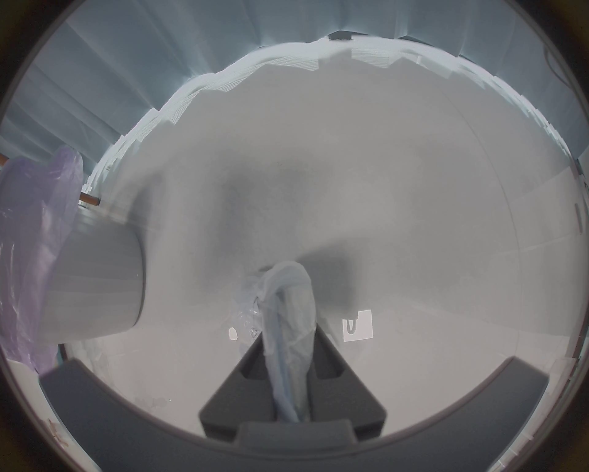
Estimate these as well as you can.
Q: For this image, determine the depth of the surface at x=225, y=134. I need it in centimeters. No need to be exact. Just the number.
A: 20
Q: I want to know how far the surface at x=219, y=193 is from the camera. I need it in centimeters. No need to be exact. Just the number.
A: 17
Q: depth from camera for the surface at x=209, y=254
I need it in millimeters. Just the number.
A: 158
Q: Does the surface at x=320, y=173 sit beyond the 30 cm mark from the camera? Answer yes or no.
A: No.
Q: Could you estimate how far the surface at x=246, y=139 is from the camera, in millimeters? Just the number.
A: 186
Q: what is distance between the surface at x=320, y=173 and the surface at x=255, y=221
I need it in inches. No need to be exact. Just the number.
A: 3
